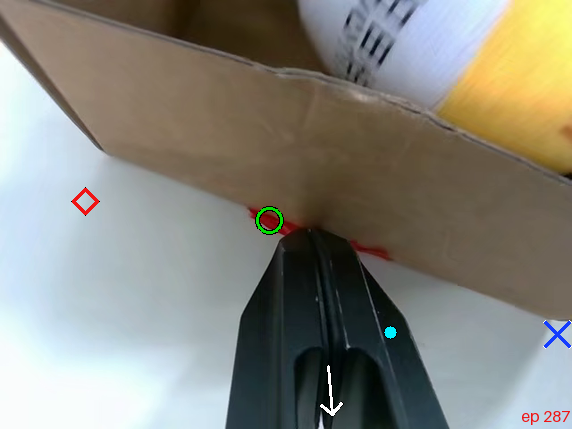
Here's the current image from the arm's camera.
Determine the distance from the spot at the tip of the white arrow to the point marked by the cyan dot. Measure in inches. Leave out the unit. 0.8
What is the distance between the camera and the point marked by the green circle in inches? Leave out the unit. 4.0
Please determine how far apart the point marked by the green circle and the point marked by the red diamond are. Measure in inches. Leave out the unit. 2.1
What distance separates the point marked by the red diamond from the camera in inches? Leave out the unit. 4.0
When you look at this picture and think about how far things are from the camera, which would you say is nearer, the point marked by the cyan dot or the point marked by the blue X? point marked by the cyan dot
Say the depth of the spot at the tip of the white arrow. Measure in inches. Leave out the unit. 2.5
